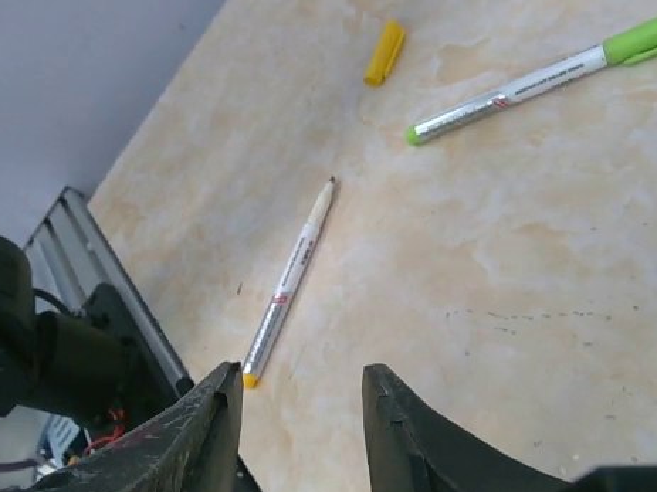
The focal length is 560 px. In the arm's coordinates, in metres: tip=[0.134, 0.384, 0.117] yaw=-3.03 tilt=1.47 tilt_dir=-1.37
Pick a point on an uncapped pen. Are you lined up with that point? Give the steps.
Uncapped pen: pixel (290, 281)
Where the gripper would land, going straight down: (468, 474)
Offset right in the picture ≈ -0.084 m
Offset up in the picture ≈ 0.121 m
Picture right, in the arm's axes = (cos(yaw), sin(yaw)) = (cos(-3.03), sin(-3.03)) = (-0.994, -0.111)
Picture up, in the arm's axes = (-sin(yaw), cos(yaw)) = (0.111, -0.994)
Move = offset right × picture right + offset up × picture up = -0.084 × (-0.994, -0.111) + 0.121 × (0.111, -0.994) = (0.097, -0.111) m
New position = tip + move = (0.134, 0.384) + (0.097, -0.111) = (0.231, 0.273) m
Distance to move = √(0.097² + (-0.111)²) = 0.147 m
Lined up (within 0.02 m)? 0.147 ≥ 0.02, so no
